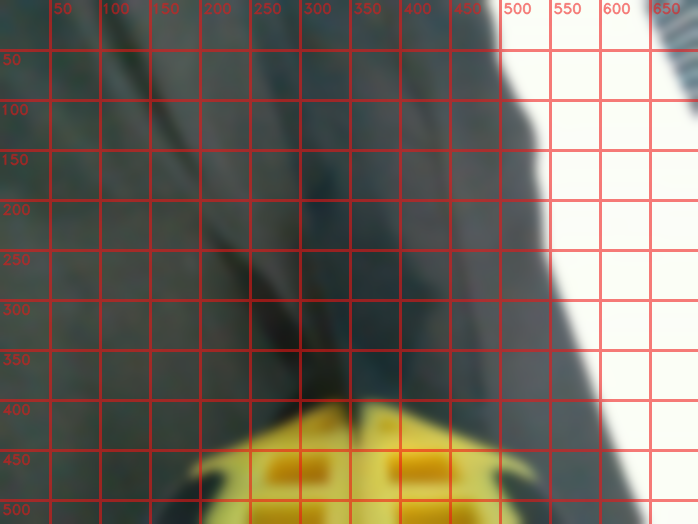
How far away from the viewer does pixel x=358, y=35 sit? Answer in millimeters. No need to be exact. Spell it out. two hundred three millimetres
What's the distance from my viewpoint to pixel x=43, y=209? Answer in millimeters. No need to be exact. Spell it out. one hundred twenty-nine millimetres
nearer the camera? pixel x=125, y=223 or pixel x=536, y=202 pixel x=125, y=223
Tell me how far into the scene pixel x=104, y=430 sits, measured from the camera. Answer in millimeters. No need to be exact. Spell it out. one hundred twenty-one millimetres
